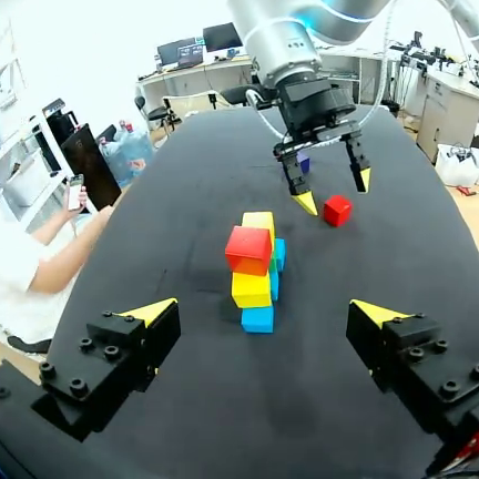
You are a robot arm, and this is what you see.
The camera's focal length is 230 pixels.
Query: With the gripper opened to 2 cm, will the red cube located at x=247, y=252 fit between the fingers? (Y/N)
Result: N
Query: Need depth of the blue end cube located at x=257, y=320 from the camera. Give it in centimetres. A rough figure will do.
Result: ~22 cm
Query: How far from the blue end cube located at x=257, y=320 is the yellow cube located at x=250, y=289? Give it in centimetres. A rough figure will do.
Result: ~6 cm
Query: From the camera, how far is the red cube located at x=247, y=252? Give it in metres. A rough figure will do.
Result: ~0.18 m
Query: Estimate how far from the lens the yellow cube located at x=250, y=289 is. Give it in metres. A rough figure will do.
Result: ~0.19 m
